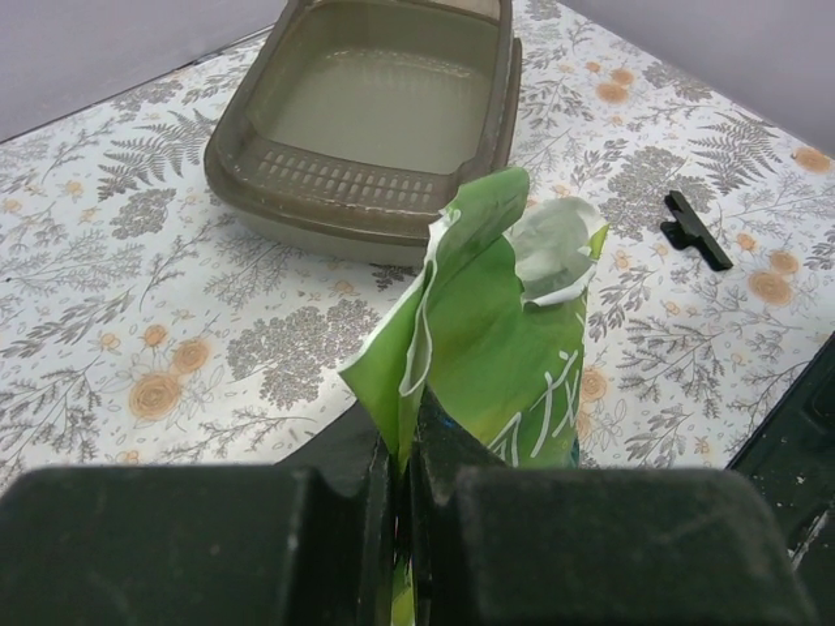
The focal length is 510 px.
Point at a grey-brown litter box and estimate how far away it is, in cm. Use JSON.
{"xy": [372, 104], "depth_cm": 59.0}
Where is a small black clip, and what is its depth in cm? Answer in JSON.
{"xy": [685, 234], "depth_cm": 50.4}
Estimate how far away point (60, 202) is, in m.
0.503
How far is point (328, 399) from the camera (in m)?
0.409
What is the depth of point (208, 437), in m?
0.389
